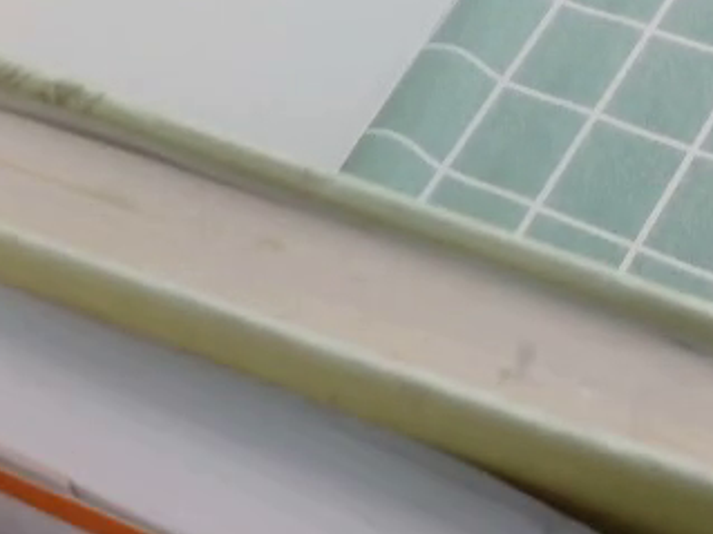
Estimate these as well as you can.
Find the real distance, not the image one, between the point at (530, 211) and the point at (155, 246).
roughly 0.339 meters

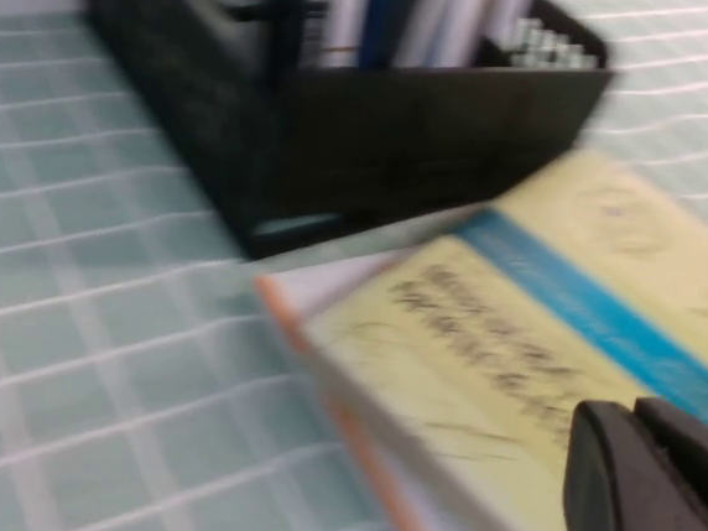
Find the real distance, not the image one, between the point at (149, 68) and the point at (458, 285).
roughly 0.232 meters

